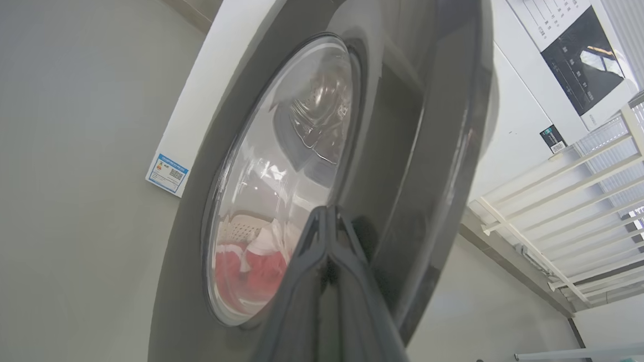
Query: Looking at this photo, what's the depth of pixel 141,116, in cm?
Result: About 75.2 centimeters
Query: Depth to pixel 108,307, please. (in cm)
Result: About 50.7 centimeters
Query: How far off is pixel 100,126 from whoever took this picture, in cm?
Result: About 66.9 centimeters
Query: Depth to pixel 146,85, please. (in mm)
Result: About 814 millimeters
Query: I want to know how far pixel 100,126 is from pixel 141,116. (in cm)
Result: About 10.8 centimeters
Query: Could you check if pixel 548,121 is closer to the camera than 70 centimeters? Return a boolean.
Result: True
